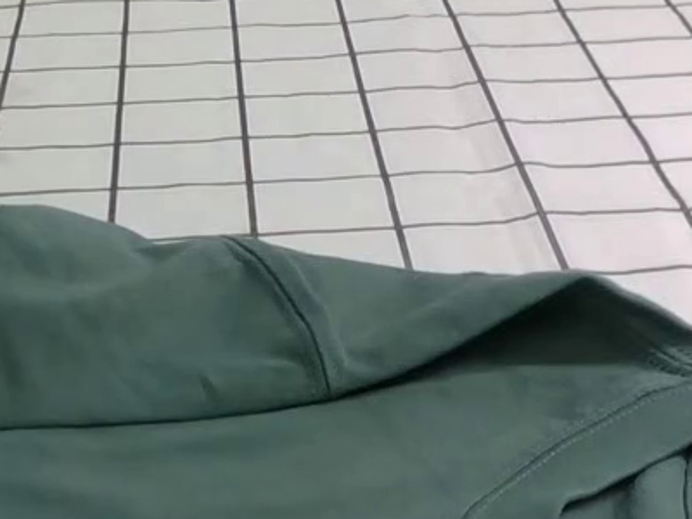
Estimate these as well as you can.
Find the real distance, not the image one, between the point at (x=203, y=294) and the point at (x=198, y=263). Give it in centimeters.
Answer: 1.3 cm
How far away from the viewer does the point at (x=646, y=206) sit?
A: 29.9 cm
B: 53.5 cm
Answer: B
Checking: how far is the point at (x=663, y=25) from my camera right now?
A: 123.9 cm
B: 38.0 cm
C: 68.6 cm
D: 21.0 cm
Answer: C
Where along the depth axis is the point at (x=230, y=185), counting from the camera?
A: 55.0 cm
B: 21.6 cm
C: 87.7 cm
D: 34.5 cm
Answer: A
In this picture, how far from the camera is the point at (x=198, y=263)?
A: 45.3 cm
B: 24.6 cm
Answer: A
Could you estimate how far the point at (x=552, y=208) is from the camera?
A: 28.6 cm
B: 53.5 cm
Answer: B
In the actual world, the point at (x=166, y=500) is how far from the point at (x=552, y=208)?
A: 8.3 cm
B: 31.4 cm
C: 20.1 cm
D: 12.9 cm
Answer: C
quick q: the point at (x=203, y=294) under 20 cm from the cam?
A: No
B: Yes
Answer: A
